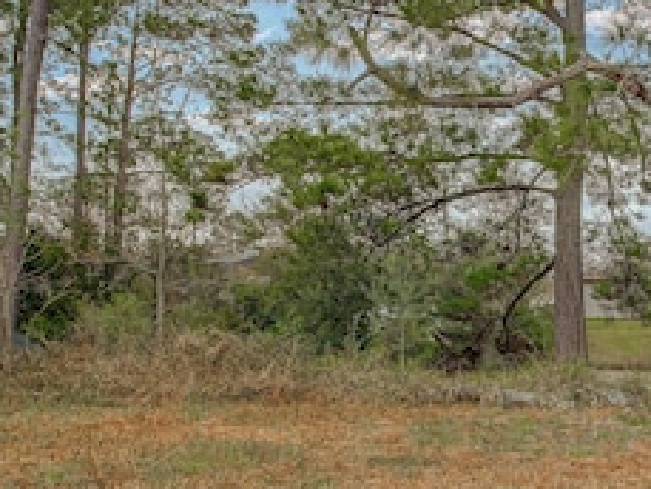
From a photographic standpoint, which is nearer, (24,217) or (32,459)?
(32,459)

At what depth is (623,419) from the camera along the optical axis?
678 centimetres

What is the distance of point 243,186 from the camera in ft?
40.2

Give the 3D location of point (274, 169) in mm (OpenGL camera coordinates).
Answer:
(-531, 912, -11029)

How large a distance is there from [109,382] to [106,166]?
6782mm

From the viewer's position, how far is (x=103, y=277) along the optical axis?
13.6 metres

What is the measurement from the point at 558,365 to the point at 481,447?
11.4 ft

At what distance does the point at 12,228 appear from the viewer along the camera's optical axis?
10010 mm

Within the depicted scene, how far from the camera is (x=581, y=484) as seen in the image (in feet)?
14.2

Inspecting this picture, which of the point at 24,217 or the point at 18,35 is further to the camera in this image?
the point at 18,35

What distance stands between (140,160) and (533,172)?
6413 mm

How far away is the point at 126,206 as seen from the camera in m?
13.3

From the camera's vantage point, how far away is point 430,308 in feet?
36.7

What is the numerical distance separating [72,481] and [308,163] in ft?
21.0

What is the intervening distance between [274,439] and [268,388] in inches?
107

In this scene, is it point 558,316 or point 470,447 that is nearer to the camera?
point 470,447

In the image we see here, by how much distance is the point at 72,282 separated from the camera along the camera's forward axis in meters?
13.2

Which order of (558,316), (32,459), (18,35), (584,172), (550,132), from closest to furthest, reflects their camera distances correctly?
(32,459)
(550,132)
(584,172)
(558,316)
(18,35)

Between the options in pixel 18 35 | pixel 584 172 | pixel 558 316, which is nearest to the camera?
pixel 584 172

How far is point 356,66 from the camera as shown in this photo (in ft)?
31.3

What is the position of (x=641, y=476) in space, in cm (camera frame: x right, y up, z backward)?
(174, -130, -450)

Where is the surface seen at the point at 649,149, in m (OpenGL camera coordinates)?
(3.17, 0.95, -8.02)

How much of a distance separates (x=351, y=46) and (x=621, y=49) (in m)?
4.13
